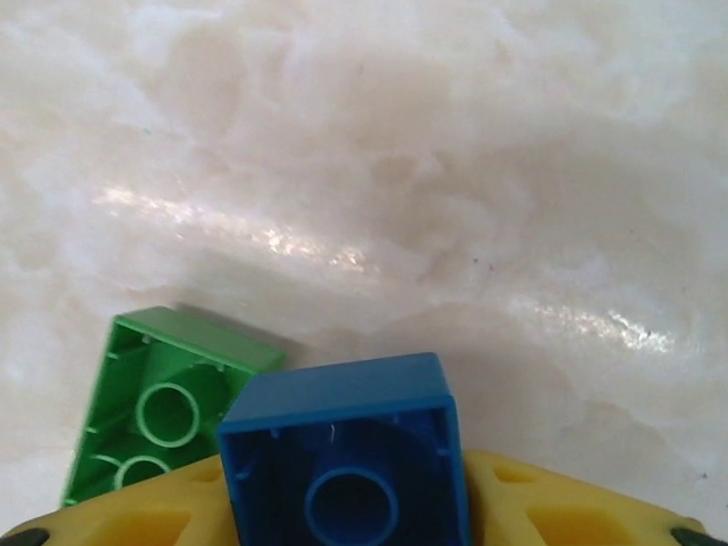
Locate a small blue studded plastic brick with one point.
x=342, y=464

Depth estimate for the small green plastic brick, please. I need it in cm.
11.0 centimeters from the camera.

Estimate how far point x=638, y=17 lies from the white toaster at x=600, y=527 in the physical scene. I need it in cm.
I don't see a white toaster.

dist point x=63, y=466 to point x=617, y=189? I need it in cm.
Best guess: 14.7 centimeters.

